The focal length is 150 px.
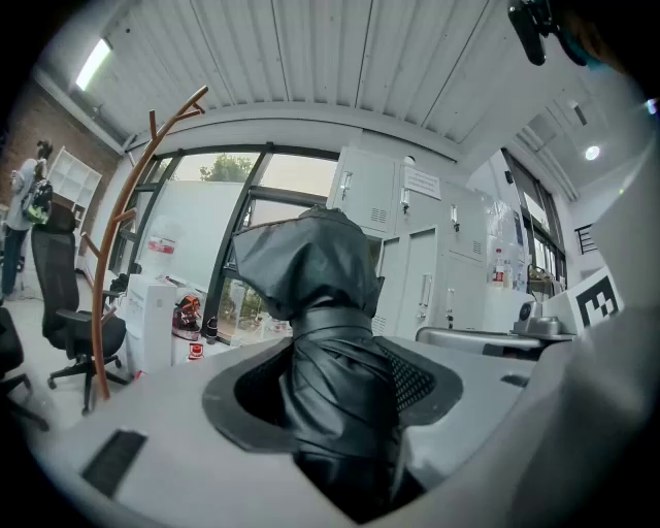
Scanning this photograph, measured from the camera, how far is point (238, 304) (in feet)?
4.539

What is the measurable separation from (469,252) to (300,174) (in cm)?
165.1

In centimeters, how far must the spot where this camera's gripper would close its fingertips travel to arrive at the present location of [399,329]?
43.0

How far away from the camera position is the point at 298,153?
1562 mm

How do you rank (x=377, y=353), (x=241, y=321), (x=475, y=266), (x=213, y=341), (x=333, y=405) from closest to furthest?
(x=333, y=405)
(x=377, y=353)
(x=475, y=266)
(x=213, y=341)
(x=241, y=321)

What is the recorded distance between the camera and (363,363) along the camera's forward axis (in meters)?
0.083

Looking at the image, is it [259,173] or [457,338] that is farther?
[259,173]

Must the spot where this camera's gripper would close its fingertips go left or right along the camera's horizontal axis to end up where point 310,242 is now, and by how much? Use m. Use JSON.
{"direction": "left", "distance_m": 0.021}

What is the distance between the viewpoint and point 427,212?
66.8 centimetres

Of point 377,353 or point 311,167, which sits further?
point 311,167

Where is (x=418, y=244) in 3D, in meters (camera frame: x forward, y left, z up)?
(0.479, -0.289, 0.061)

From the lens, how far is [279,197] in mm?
1398

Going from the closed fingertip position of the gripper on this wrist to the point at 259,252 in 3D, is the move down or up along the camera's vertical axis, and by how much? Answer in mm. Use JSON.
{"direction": "up", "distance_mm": 61}

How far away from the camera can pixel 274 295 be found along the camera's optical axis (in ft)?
0.304

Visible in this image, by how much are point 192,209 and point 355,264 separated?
2.202 metres

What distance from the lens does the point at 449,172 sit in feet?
4.176

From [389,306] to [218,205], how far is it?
188.4 cm

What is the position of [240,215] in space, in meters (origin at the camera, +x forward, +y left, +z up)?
(1.365, 0.887, 0.472)

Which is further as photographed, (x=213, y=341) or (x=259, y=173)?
(x=259, y=173)

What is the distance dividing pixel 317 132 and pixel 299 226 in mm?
1869

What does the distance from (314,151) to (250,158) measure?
0.798 meters

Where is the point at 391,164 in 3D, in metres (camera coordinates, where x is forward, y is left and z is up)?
(0.707, -0.313, 0.518)

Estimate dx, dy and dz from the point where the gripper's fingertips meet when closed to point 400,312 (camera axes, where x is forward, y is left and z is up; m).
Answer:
(0.357, -0.216, -0.108)

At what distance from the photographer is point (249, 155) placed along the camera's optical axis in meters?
1.585

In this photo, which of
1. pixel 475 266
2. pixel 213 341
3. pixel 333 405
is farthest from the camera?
pixel 213 341

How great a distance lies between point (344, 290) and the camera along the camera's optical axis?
0.322 feet

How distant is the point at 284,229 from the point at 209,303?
1.588m
